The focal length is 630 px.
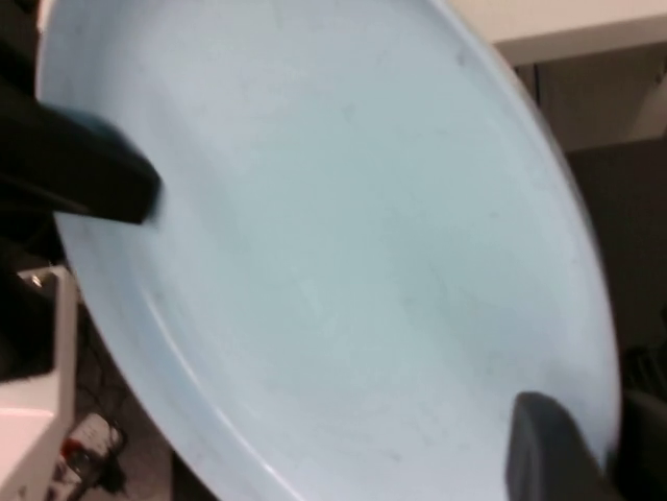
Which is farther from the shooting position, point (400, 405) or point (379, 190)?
point (400, 405)

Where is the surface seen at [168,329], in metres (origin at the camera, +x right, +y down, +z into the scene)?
(-0.057, 0.023, 0.222)

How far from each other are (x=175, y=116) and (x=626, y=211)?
1.690ft

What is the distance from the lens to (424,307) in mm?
155

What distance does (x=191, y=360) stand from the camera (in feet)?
0.73

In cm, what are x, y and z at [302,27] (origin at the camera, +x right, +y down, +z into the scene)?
(-0.6, -5.0, 13.3)

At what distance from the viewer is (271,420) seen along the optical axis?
0.697 feet

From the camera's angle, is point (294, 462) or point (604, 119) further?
point (604, 119)

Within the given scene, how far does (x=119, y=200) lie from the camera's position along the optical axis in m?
0.19

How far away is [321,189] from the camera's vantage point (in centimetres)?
15.9

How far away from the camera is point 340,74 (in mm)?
135

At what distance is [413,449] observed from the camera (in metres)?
0.18

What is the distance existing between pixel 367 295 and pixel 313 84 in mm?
56

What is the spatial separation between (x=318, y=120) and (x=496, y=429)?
0.278ft

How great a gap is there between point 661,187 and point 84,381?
1.785ft

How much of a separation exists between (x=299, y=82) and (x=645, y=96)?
0.82 meters

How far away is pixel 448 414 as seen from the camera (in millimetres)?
164

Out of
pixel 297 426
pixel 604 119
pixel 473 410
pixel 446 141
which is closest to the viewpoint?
pixel 446 141

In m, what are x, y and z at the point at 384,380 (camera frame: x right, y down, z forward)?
(0.015, 0.032, 0.176)

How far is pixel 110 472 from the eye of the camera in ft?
1.65

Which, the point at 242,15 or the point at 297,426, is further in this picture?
the point at 297,426

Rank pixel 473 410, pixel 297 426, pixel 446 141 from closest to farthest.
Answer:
pixel 446 141
pixel 473 410
pixel 297 426
